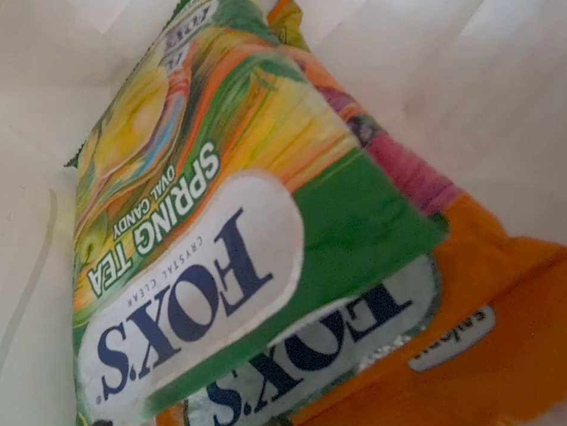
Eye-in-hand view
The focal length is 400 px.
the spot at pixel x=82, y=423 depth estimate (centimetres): 13
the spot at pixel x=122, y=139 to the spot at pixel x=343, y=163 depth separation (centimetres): 6
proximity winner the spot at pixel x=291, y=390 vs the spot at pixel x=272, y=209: spot at pixel x=272, y=209
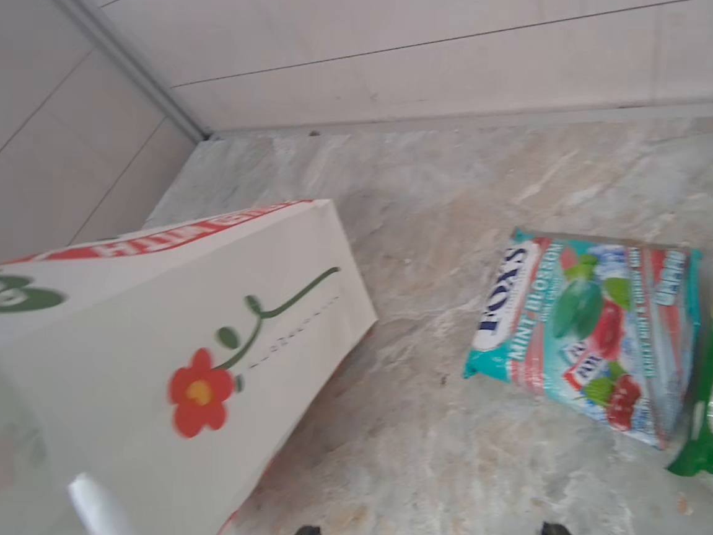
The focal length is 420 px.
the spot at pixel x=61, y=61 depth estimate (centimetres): 71
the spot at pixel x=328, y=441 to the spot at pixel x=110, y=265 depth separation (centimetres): 15
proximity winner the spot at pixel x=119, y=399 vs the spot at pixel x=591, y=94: spot at pixel x=119, y=399
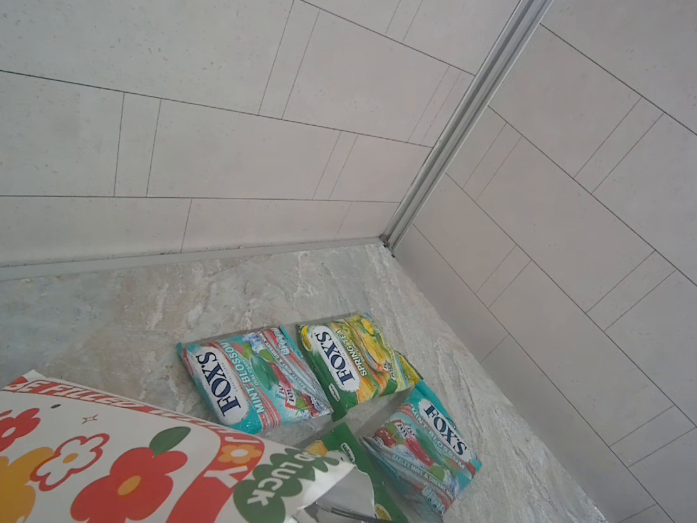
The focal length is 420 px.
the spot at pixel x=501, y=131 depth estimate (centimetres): 78
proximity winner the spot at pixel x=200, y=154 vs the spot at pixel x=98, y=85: spot at pixel x=98, y=85
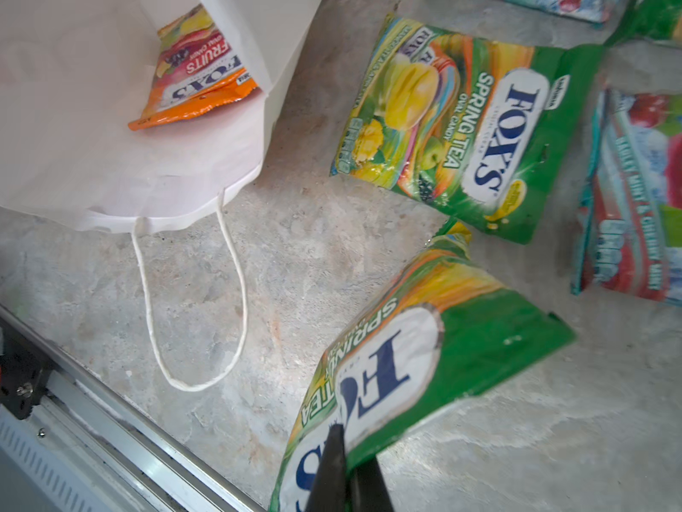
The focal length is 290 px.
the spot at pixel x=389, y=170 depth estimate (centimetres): 22
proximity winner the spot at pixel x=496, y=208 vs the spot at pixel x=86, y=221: spot at pixel x=86, y=221
